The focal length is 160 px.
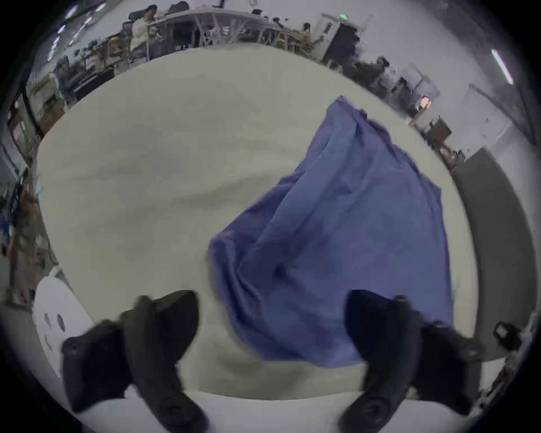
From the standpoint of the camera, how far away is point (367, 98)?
0.58 meters

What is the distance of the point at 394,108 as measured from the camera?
3641mm
